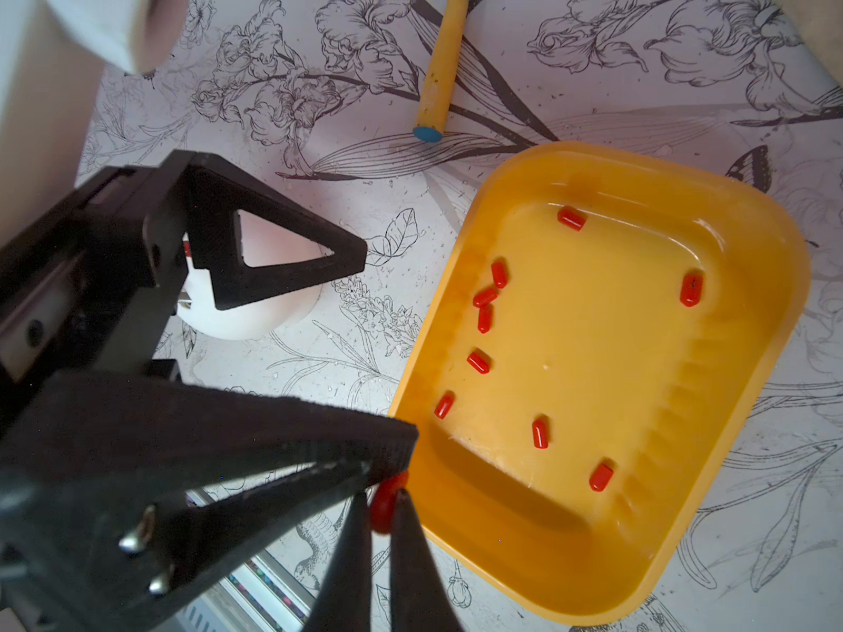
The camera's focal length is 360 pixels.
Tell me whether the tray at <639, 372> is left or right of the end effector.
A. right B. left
A
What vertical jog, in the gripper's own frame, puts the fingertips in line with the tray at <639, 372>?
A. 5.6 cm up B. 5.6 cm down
B
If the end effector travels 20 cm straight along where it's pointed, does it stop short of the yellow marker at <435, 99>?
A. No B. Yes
B
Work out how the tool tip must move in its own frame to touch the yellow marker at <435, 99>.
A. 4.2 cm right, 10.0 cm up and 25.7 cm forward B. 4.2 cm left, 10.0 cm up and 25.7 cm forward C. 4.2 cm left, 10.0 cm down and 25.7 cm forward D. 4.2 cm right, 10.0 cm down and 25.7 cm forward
A
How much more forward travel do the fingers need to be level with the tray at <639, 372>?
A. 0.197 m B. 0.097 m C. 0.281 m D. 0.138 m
D
